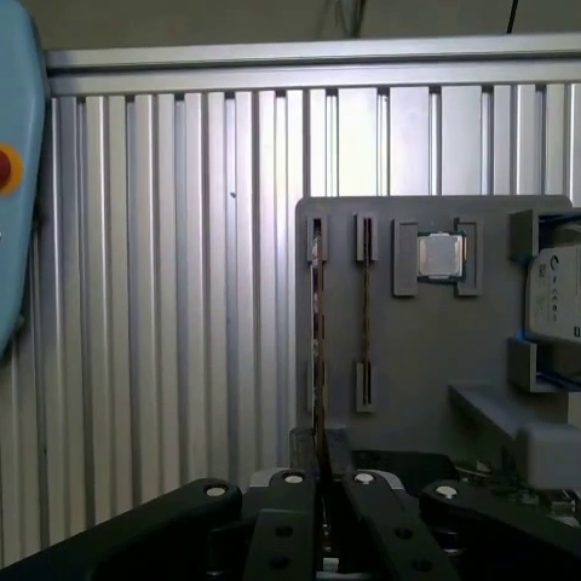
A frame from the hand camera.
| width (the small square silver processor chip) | 33 millimeters |
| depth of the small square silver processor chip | 352 millimeters |
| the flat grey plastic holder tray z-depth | 363 millimeters |
